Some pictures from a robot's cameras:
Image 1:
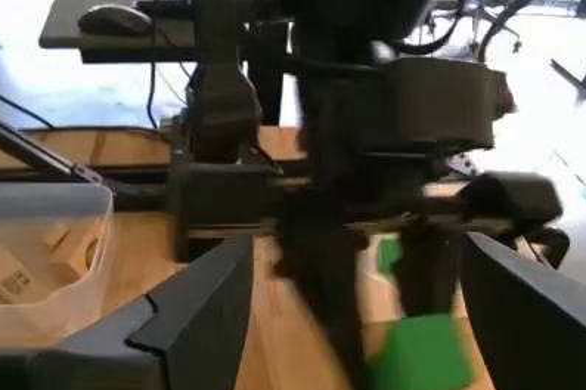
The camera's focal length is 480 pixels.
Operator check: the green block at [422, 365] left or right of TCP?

Right

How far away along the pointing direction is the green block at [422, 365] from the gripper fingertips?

4.2 cm

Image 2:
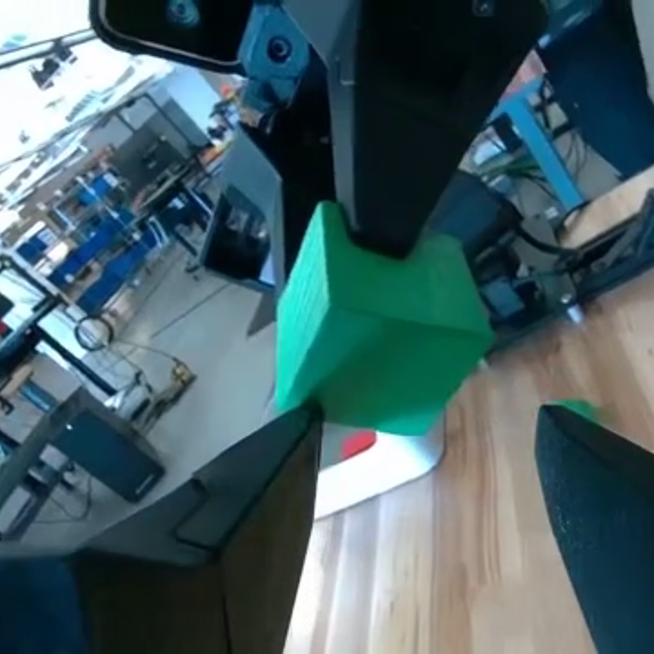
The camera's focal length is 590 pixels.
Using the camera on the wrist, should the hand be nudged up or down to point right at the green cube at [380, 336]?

Up

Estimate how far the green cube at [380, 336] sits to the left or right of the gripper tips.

1.1 cm to the left

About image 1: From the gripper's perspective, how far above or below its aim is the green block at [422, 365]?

7.1 cm down

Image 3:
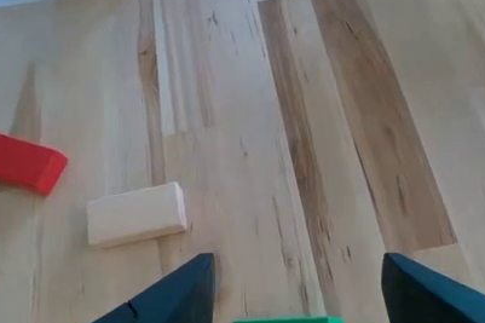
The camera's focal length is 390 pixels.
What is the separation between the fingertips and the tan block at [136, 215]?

16.9 cm

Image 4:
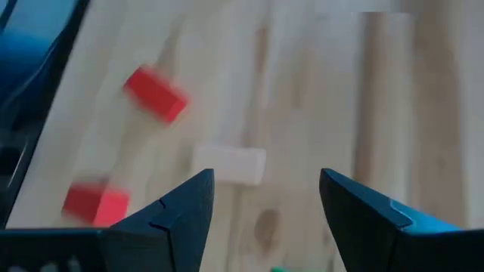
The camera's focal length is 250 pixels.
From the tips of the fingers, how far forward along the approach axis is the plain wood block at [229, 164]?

9.2 cm

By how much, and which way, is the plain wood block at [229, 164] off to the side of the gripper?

2.6 cm to the left

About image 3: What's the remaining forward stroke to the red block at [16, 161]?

16.8 cm

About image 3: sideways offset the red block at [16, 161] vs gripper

18.7 cm to the left

